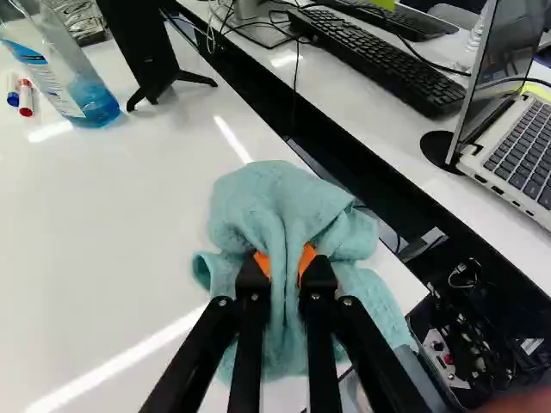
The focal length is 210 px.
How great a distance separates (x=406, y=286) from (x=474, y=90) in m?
0.215

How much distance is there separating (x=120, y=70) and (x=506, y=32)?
1.995 ft

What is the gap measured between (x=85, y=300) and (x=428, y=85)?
1.742ft

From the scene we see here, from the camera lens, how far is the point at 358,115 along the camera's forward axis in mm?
330

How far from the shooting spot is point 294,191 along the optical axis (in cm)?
16.8

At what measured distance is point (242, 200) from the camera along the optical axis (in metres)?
0.168

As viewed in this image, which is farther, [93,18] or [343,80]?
[93,18]

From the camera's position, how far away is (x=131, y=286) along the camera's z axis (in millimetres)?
196

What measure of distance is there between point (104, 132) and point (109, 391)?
1.090 ft

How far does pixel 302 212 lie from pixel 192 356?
10.8cm

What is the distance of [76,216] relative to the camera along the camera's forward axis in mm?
234

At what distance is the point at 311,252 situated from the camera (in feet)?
0.482

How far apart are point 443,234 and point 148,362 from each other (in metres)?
0.336

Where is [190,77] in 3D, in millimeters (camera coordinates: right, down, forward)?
(-155, -230, 340)

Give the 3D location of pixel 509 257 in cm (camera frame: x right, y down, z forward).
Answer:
(24.0, 4.6, 21.2)

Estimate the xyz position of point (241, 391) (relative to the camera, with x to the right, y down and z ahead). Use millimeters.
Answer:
(-17, 71, 82)

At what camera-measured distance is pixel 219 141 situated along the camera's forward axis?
0.302m

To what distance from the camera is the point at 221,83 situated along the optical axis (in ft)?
1.258

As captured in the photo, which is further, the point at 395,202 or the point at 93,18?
the point at 93,18

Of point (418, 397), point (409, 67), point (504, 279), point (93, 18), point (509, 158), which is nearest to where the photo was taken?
point (418, 397)

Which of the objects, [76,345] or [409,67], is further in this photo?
[409,67]

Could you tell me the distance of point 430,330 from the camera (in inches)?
29.67

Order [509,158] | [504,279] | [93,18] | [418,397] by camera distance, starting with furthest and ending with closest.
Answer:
[93,18], [509,158], [504,279], [418,397]
